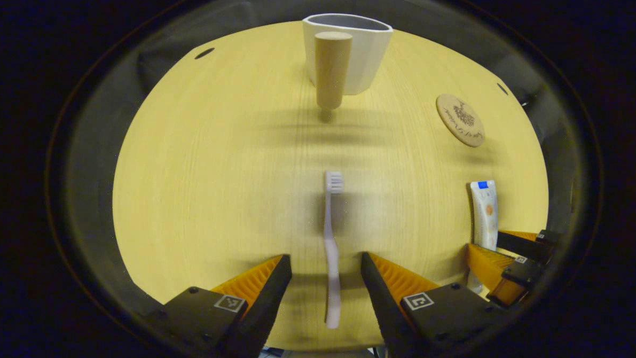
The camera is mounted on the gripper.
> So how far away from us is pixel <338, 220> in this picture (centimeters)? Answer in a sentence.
I'd say 14.0 centimetres.
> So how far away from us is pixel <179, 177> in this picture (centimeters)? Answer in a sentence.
I'd say 15.0 centimetres.
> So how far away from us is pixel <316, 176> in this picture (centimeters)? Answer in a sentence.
I'd say 14.9 centimetres.
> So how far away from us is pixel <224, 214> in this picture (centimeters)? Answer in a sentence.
I'd say 14.2 centimetres.
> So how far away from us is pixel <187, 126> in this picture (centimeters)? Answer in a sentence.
I'd say 16.6 centimetres.
